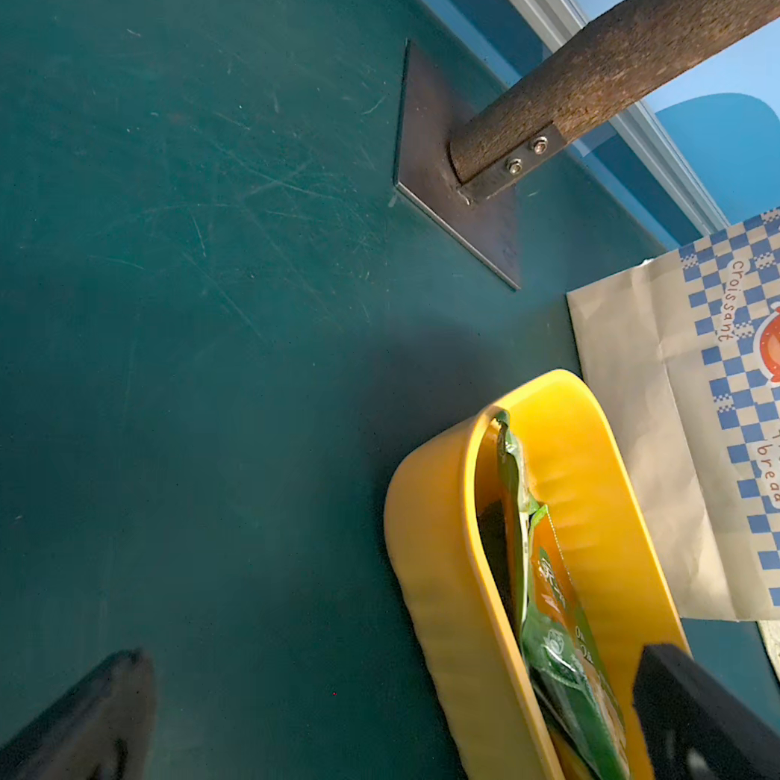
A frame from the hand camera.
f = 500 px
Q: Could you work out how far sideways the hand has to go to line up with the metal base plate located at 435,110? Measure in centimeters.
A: Right by 2.6 cm.
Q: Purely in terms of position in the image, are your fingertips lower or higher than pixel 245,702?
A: Higher.
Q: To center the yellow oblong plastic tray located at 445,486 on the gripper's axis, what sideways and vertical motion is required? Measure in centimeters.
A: Right by 1.8 cm, then down by 4.4 cm.
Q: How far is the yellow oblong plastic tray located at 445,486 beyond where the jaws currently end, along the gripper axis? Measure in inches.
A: 3.8 in.
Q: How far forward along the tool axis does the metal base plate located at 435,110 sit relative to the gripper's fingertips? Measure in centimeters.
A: 33.7 cm.
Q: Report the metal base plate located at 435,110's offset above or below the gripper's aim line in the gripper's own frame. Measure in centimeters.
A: Up by 7.7 cm.
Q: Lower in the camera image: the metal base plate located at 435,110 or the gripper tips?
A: The gripper tips.
